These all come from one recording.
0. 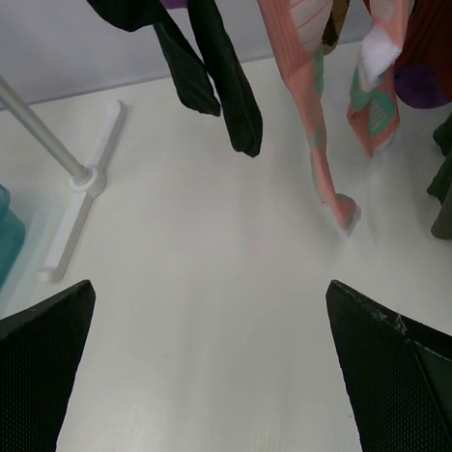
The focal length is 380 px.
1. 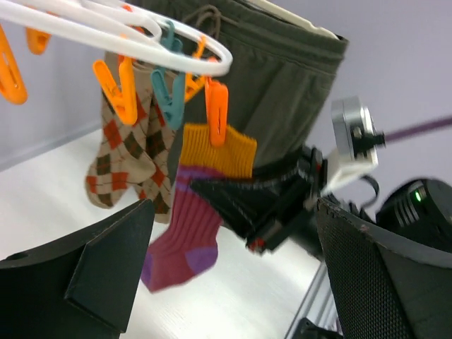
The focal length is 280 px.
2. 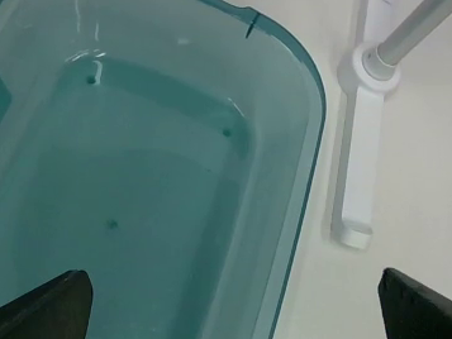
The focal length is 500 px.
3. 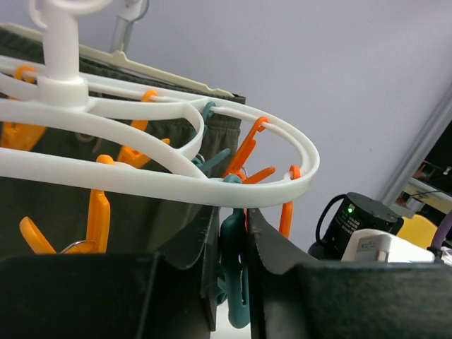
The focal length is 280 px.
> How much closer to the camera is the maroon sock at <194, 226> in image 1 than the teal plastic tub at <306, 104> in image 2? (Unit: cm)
7.1 centimetres
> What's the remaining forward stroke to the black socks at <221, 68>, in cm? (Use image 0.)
about 17.9 centimetres
